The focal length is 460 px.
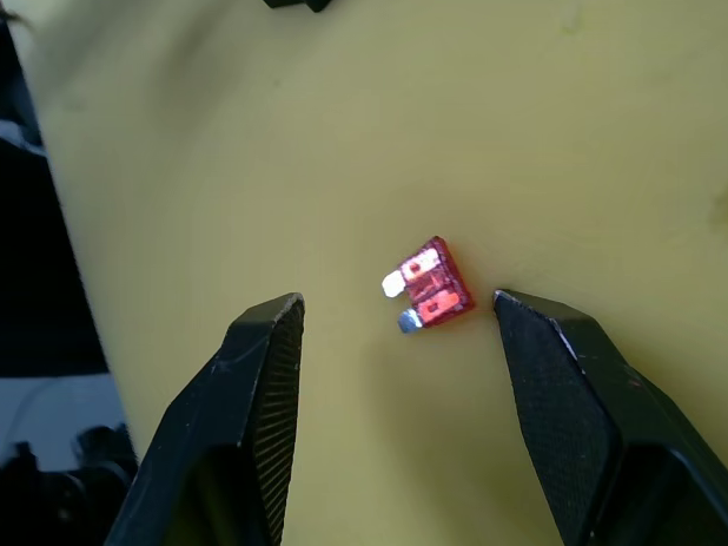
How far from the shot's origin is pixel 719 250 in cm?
7.8

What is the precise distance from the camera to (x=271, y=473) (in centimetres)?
6.8

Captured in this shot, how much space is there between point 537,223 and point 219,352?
6.8 cm

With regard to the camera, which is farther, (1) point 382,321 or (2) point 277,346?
(1) point 382,321

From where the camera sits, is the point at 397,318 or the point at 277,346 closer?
the point at 277,346

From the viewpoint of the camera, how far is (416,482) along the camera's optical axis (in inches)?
3.82

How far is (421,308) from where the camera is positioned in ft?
0.342

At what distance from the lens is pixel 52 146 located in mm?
271

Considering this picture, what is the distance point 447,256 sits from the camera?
10.4 cm

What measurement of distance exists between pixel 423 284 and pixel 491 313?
0.016m

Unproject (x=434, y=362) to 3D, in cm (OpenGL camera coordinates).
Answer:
(1.6, -2.1, -10.7)

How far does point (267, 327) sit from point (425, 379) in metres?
0.044

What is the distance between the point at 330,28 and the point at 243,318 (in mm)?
111

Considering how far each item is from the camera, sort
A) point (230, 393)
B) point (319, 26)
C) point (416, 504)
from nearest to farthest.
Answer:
point (230, 393) < point (416, 504) < point (319, 26)

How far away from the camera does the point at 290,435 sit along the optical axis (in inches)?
3.50

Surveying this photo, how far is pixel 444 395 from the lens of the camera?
0.337ft

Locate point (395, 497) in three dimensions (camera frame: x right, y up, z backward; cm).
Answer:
(0.7, -4.8, -9.8)

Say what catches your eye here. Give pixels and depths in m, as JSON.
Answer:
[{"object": "red fuse", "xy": [431, 284], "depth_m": 0.104}]
